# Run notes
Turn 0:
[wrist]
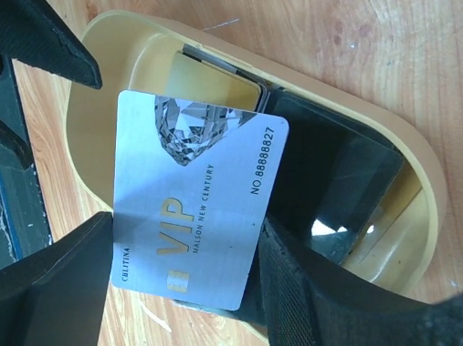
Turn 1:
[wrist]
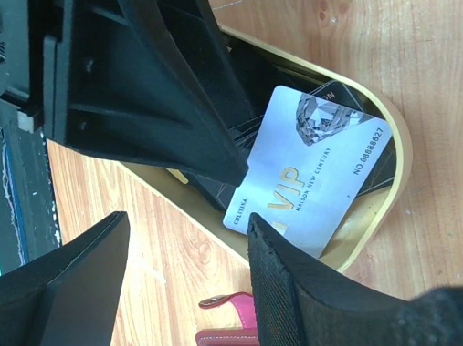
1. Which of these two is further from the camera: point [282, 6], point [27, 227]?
point [27, 227]
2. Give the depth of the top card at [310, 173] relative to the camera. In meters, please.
0.194
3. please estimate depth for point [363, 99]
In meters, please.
0.173
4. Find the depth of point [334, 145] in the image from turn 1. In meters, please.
0.184
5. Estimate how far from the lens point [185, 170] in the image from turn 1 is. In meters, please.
0.172
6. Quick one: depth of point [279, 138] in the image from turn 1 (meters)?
0.191
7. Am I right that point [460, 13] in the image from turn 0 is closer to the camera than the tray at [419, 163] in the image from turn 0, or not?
No
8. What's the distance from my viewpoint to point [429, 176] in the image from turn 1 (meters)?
0.194
